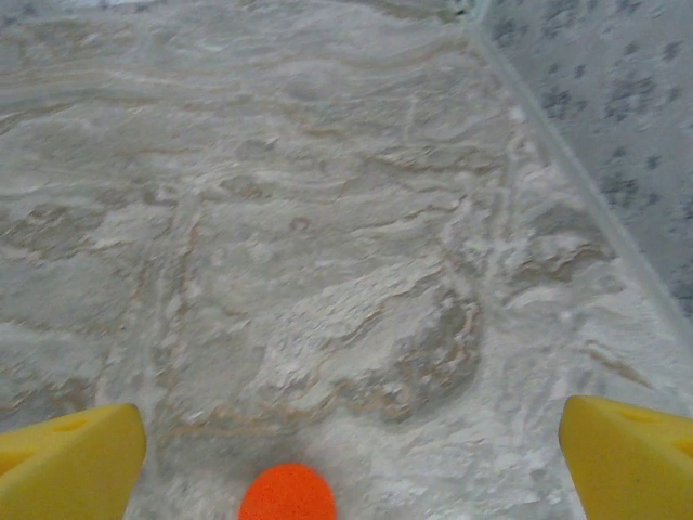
Query: What tool-frame translation puts the tip on the orange cap, in centimetres?
Result: left 3.2 centimetres, down 13.5 centimetres and forward 8.0 centimetres
